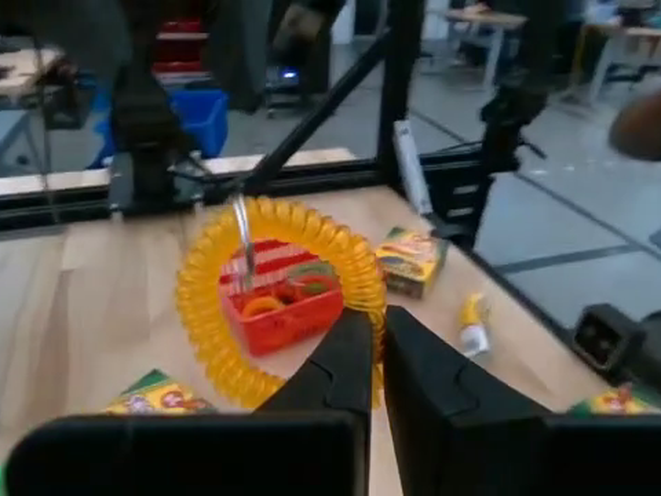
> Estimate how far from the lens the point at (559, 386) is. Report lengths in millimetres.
389
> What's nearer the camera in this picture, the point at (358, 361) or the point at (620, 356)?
point at (358, 361)
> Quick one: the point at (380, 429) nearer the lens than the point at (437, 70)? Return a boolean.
True
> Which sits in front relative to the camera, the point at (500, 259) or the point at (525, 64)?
point at (525, 64)
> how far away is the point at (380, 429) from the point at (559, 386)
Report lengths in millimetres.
170
